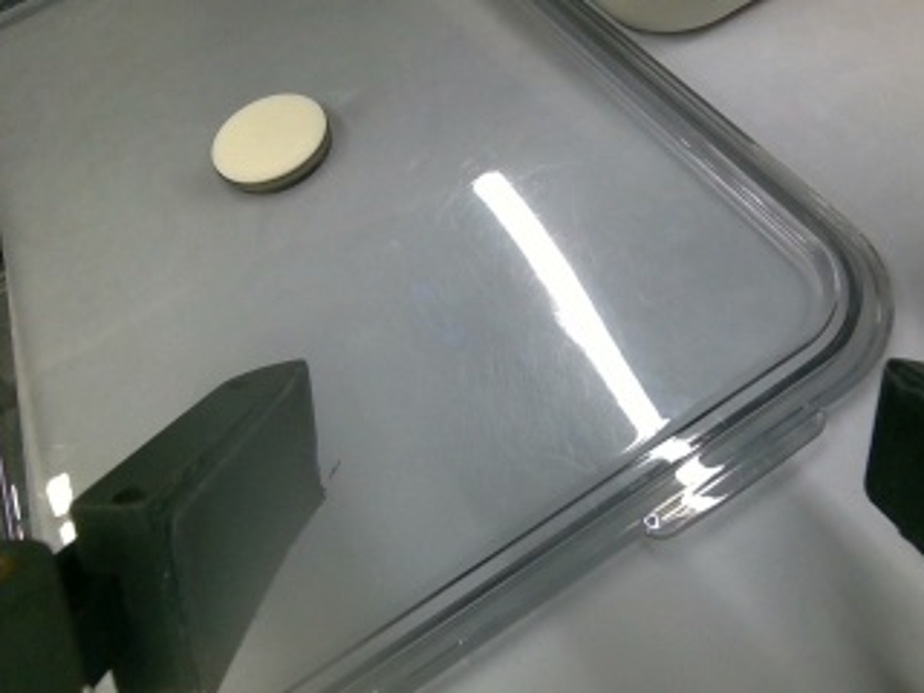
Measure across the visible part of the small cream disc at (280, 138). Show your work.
Real size ≈ 3.5 cm
Endpoints: (217, 170), (325, 116)
Size in pixels = √((325 - 217)² + (170 - 116)²) = 121 px
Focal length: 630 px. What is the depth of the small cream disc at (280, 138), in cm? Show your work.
Depth = focal length · real size / size in pixels = 630 · 3.5 / 121 = 18.2 cm
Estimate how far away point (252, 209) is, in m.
0.176
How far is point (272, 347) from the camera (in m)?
0.152
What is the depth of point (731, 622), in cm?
10.9
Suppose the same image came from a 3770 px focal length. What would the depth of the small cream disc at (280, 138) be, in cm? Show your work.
Depth = focal length · real size / size in pixels = 3770 · 3.5 / 121 = 109.0 cm
